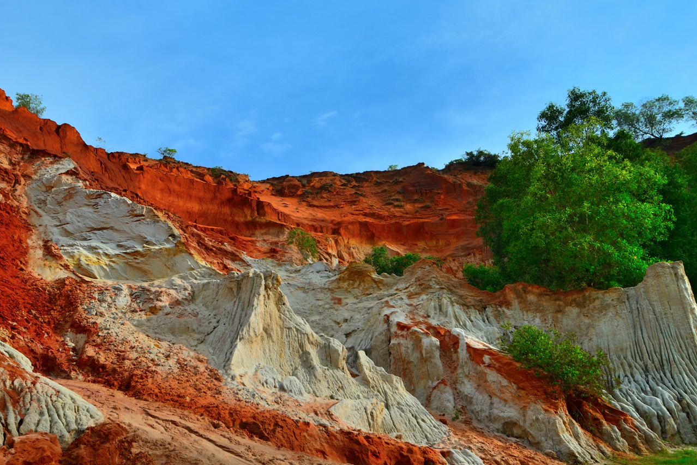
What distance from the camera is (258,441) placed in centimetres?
943

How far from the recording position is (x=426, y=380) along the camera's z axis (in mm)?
17352

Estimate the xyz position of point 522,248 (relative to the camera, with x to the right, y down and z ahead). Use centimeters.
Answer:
(726, 80, 2369)

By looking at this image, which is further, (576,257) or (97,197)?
(576,257)

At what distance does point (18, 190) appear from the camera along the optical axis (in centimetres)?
1741

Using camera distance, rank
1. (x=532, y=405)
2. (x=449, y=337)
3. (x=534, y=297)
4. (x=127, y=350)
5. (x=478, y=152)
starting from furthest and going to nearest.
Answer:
(x=478, y=152)
(x=534, y=297)
(x=449, y=337)
(x=532, y=405)
(x=127, y=350)

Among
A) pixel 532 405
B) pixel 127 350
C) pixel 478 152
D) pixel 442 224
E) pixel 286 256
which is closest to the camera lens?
pixel 127 350

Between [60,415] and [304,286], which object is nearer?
[60,415]

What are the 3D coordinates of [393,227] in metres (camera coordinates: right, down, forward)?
(3.44, -0.24, 43.75)

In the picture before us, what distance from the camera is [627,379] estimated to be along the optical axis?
1883cm

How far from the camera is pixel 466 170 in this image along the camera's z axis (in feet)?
207

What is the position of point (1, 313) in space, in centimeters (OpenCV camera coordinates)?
(-762, 174, 1034)

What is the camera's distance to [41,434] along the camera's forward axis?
21.1ft

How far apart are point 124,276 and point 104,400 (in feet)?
27.1

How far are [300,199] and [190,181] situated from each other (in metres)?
17.1

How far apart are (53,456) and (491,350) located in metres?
14.2

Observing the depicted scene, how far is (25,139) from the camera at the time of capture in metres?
20.9

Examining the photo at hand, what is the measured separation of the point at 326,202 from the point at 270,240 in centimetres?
1623

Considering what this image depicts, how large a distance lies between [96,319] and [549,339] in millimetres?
13952

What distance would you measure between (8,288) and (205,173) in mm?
31818

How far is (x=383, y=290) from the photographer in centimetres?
2297

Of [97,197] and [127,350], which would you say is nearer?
[127,350]

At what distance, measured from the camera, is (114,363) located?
10.8m
